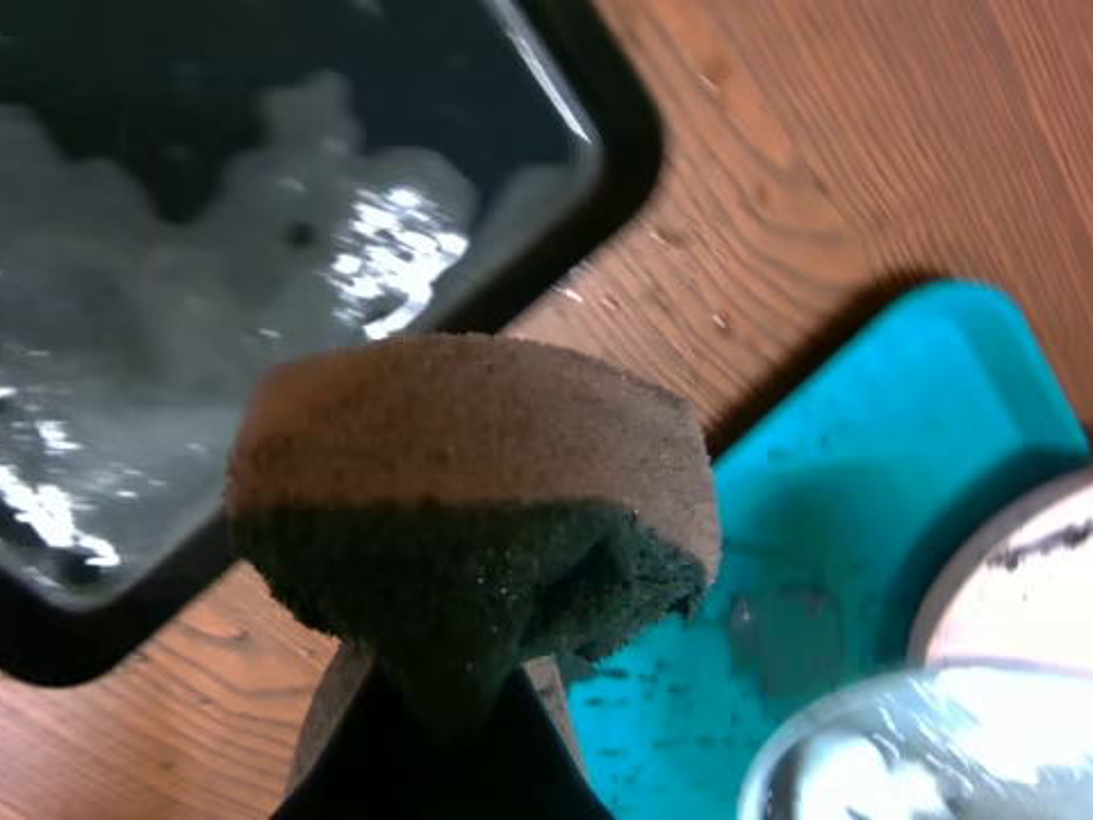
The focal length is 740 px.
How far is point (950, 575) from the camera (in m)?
0.346
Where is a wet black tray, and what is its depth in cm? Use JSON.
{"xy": [78, 203], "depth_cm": 22.7}
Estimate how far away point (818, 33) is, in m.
0.263
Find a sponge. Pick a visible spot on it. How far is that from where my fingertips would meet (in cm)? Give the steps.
Where the fingertips would meet: at (434, 673), depth ~ 9.5 cm
Sponge: at (472, 504), depth ~ 7.5 cm
Forward = object depth - fingertip depth = 7.5 - 9.5 = -2.0 cm
Right of the fingertips ~ 0.4 cm
Down from the fingertips ~ -2.4 cm
Straight-line distance = sqrt(forward**2 + right**2 + down**2) = sqrt((-2.0)**2 + 0.4**2 + (-2.4)**2) = 3.1 cm
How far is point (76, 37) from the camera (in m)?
0.213
